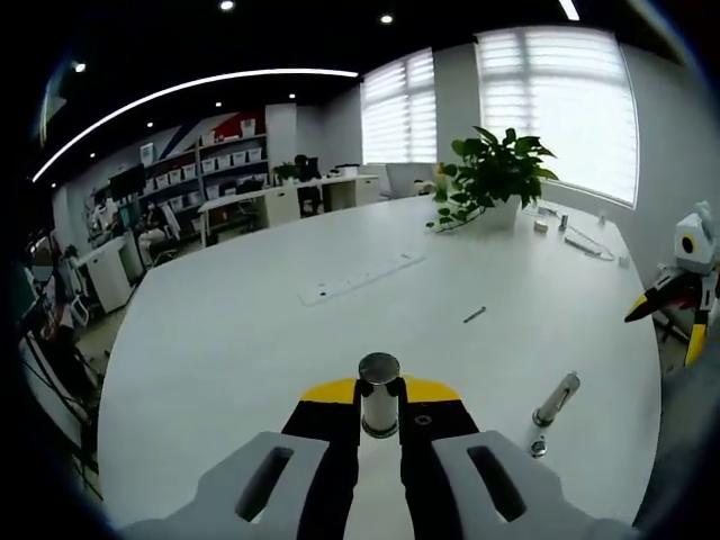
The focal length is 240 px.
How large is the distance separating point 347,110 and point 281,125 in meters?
1.504

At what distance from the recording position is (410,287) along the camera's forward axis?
43.1cm

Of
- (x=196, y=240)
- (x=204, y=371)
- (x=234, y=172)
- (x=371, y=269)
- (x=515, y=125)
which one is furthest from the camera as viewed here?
(x=234, y=172)

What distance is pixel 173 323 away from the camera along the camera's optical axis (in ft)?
1.089

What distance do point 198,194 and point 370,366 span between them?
518.2 centimetres

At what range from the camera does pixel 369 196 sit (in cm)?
311.0

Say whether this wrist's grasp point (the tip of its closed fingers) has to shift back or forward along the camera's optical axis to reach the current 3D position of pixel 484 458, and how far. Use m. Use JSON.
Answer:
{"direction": "back", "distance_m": 0.067}

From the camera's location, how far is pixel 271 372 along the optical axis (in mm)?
259

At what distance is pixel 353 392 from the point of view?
9.5 centimetres

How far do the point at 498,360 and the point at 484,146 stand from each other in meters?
0.697

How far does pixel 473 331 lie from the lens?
31.4 cm

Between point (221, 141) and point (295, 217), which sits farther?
point (221, 141)

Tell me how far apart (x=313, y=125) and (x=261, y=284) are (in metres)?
5.591

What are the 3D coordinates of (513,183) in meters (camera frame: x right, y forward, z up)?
(0.442, 0.639, 0.293)

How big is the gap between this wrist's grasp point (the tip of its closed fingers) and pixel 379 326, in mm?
221

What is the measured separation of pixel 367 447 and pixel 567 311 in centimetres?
39.4

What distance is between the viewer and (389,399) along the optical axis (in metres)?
0.113

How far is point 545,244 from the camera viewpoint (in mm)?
622

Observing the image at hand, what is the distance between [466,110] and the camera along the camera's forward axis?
6.990 ft

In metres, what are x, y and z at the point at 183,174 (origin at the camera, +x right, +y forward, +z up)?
(-3.777, 3.235, 1.960)

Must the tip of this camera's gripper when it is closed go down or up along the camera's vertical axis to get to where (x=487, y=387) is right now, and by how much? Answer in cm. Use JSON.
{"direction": "down", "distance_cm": 6.9}

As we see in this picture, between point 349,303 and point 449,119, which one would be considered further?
point 449,119

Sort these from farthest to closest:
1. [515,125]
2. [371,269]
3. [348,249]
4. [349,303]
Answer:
1. [515,125]
2. [348,249]
3. [371,269]
4. [349,303]

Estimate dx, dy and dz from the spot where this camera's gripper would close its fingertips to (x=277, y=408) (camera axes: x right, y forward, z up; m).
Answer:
(-0.110, 0.097, -0.087)

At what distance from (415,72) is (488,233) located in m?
3.295

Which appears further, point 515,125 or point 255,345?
point 515,125

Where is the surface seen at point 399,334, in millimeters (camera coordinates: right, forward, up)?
(32, 320, -82)
